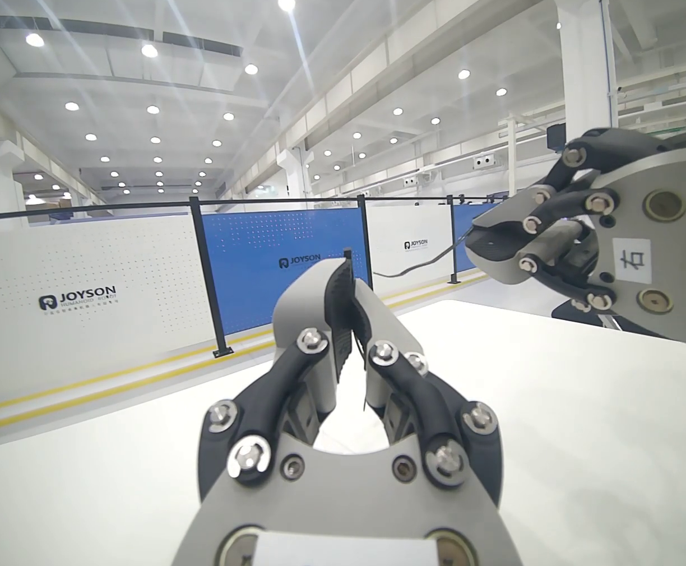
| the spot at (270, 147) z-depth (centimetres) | 804.0 |
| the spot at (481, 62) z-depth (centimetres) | 599.2 |
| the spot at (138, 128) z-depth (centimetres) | 620.9 |
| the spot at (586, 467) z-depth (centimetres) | 23.1 |
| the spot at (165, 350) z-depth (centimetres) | 181.8 |
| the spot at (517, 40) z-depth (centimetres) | 521.0 |
